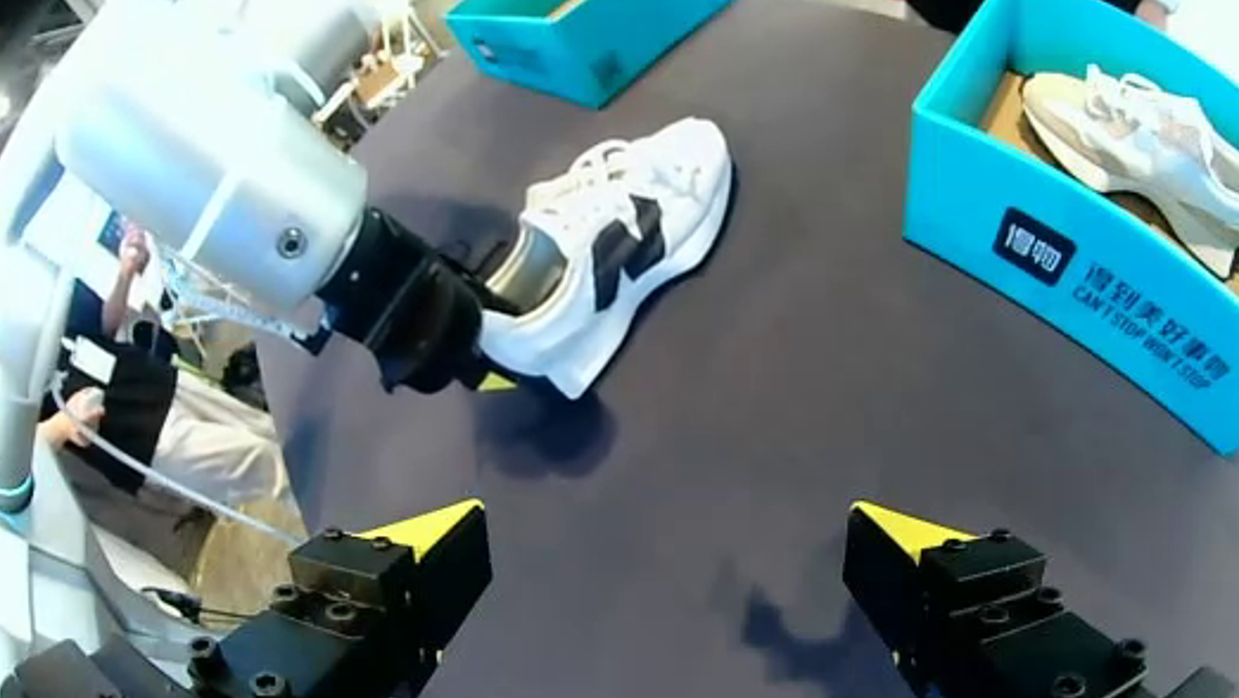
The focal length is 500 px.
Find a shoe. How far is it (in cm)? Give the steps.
Pixel: (627, 221)
Opposite edges: (537, 184), (653, 289)
Size in the image = √((653 - 537)² + (289 - 184)²) = 156 px
True size ≈ 12.9 cm
Distance = focal length · true size / size in the image = 500 · 12.9 / 156 = 41.3 cm
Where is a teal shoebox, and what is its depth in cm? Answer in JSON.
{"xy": [1059, 269], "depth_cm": 26.3}
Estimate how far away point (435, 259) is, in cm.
26.6
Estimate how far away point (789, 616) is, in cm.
29.2
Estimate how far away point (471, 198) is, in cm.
60.0
